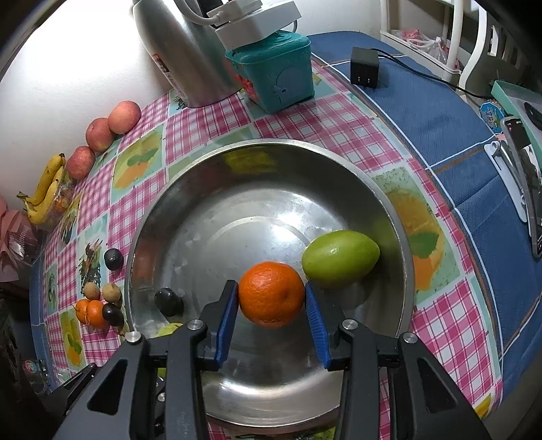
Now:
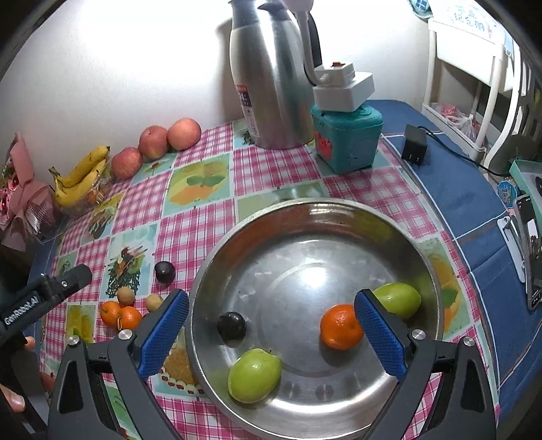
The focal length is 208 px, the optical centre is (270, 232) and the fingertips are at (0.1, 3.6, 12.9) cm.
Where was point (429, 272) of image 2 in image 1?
[387, 214]
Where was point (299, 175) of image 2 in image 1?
[228, 125]
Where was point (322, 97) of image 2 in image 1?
[225, 37]
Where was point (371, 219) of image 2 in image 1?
[301, 155]
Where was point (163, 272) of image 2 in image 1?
[111, 259]
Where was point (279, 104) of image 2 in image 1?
[199, 61]
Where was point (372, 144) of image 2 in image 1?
[302, 72]
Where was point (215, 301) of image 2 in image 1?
[152, 280]
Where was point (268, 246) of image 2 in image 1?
[195, 210]
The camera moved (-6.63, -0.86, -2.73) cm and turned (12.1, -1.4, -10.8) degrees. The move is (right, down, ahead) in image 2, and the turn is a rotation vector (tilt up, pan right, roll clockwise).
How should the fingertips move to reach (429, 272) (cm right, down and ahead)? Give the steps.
Same point in image 1: (387, 214)
Lens distortion: too large to triangulate
Estimated depth ≈ 14.7 cm
Right of the camera ≈ 14.6 cm
Down from the camera ≈ 3.6 cm
Offset = (right, down, depth) − fingertips = (14.6, 3.6, 14.7) − (0.1, 3.6, 12.9) = (14.5, 0.0, 1.8) cm
Between the fingers? no
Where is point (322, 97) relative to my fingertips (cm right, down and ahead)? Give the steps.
Same point in image 1: (225, 37)
Lens distortion: too large to triangulate
Estimated depth ≈ 19.8 cm
Right of the camera ≈ 6.0 cm
Down from the camera ≈ -15.6 cm
Offset = (right, down, depth) − fingertips = (6.0, -15.6, 19.8) − (0.1, 3.6, 12.9) = (5.9, -19.2, 6.9) cm
Between the fingers? no
